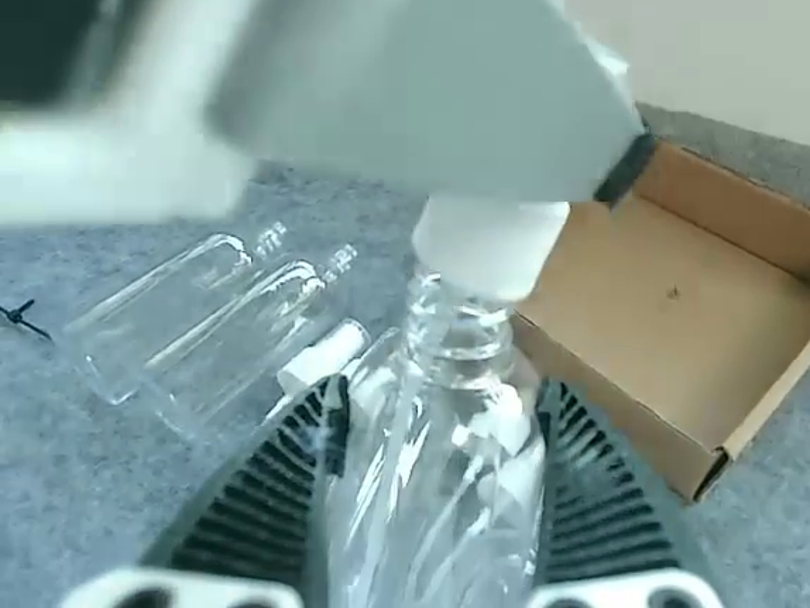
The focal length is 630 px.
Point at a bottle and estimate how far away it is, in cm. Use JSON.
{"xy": [433, 502], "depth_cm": 11.7}
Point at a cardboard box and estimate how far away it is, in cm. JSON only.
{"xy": [687, 304], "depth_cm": 32.4}
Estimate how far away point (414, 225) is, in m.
0.368
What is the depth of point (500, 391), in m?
0.118
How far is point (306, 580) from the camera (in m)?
0.081
